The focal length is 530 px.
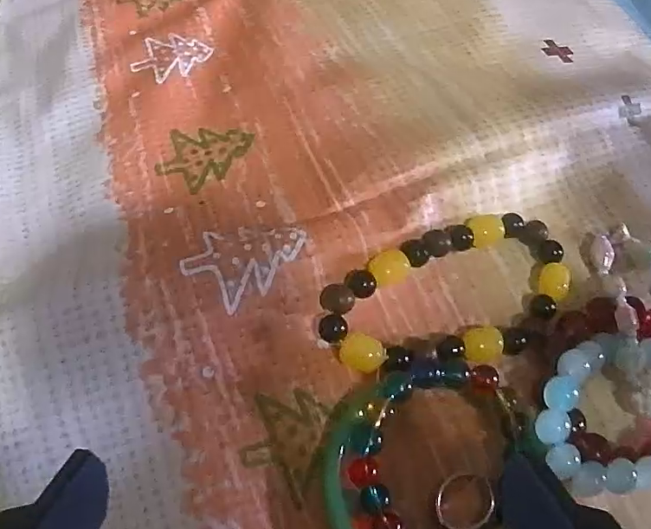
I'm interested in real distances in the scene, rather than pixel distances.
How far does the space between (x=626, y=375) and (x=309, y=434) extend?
0.372 ft

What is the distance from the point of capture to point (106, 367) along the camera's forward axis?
161 millimetres

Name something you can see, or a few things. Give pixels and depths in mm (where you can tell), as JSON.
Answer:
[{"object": "small ring", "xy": [464, 502]}, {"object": "light blue bead bracelet", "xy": [626, 427]}, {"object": "yellow-and-brown bead bracelet", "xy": [447, 288]}, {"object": "striped cloth", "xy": [35, 176], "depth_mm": 210}]

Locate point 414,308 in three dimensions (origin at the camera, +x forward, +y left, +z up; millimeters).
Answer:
(180, -30, -15)

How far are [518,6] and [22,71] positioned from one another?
278mm

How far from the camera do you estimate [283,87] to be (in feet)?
0.76

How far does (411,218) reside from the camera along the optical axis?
191 millimetres

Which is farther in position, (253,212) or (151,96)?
(151,96)

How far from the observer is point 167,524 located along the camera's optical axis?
13.9cm

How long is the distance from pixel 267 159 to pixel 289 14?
104 millimetres

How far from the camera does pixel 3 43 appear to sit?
26.1cm

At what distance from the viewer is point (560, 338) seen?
0.571 feet

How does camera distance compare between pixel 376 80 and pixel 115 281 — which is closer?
pixel 115 281

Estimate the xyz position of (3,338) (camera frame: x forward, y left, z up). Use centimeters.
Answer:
(15.7, 11.0, -2.3)

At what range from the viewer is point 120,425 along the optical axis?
15.4 centimetres

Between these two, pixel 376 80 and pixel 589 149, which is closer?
pixel 589 149

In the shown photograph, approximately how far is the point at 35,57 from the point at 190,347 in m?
0.20

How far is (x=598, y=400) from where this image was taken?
0.536 ft
